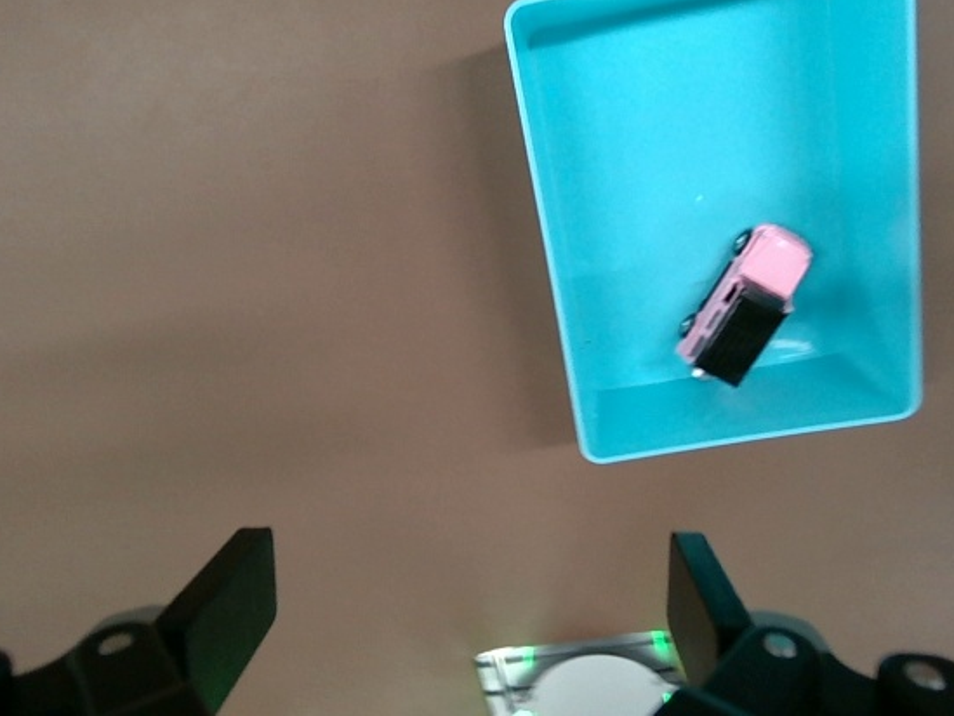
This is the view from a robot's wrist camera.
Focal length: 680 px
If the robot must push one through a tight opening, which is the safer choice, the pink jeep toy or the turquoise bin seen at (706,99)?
The pink jeep toy.
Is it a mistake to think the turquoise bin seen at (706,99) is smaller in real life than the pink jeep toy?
Yes.
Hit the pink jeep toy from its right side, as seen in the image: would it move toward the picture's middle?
Yes.
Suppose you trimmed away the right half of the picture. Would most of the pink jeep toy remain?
No.
